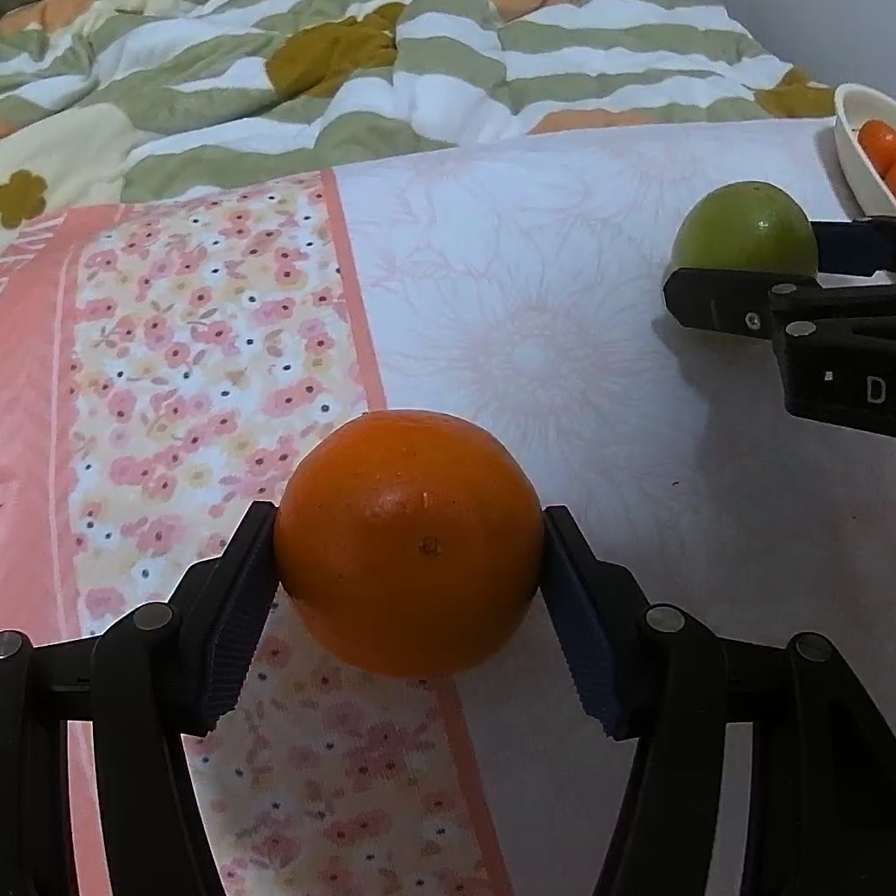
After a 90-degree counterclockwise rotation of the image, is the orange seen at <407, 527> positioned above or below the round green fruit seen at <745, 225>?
below
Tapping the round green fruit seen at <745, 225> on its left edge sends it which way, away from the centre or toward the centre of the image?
away from the centre
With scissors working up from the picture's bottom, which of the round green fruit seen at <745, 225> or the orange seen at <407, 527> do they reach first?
the orange
